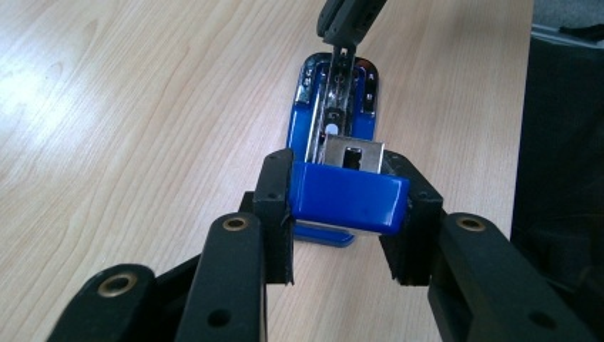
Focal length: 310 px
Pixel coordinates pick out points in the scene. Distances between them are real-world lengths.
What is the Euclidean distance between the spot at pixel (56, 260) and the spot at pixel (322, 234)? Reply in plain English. I get 16.1 centimetres.
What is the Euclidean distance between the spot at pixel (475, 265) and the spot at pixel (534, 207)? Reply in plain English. I get 24.5 centimetres.
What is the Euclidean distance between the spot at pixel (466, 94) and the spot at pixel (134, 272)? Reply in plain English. I get 23.7 centimetres.
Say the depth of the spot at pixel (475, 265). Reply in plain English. Depth: 5.8 centimetres.
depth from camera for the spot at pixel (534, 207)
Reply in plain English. 24.7 centimetres.
